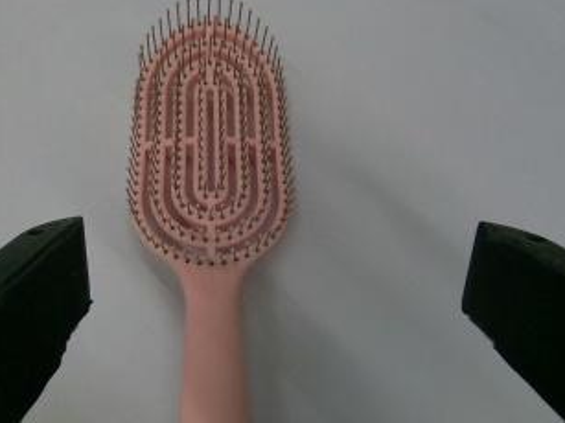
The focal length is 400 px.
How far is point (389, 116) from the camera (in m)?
0.203
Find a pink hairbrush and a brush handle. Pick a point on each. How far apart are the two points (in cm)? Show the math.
Pink hairbrush: at (210, 181), depth ≈ 17.7 cm
Brush handle: at (214, 396), depth ≈ 14.2 cm
Offset across the image ≈ 7.9 cm
Depth offset = 17.7 - 14.2 = 3.5 cm
Distance = √(offset across the image² + depth offset²) = √(7.9² + 3.5²) = 8.6 cm
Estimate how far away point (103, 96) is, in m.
0.199
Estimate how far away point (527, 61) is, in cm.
21.7
